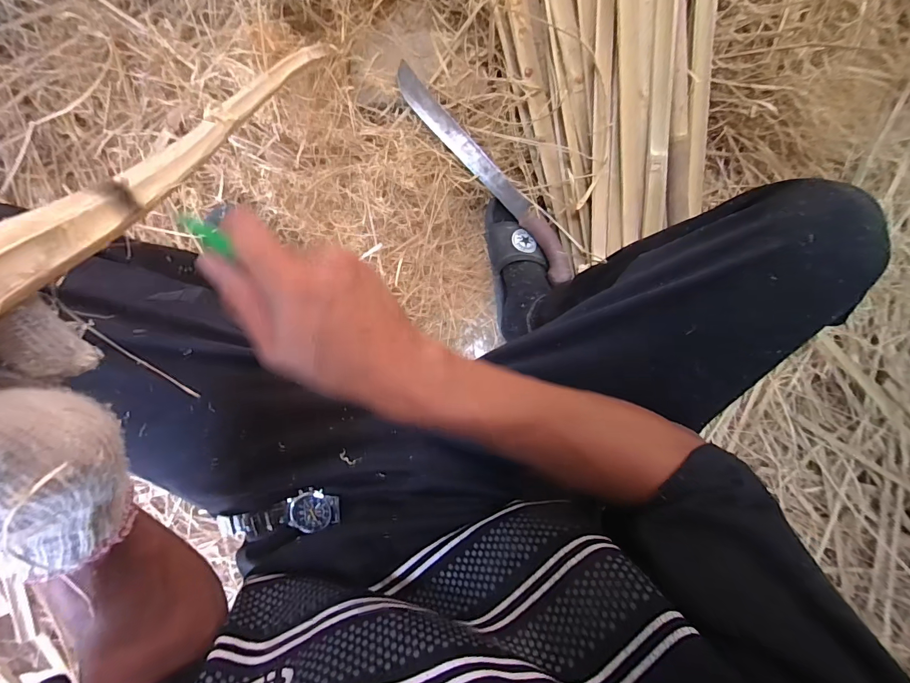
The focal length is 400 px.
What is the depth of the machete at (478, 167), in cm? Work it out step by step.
Edges: (399, 65), (572, 278)
True size: about 42.1 cm
Apparent size = sqrt((572 - 399)^2 + (278 - 65)^2) = 274 px
Distance from the camera = focal length * true size / apparent size = 400 * 42.1 / 274 = 61.5 cm
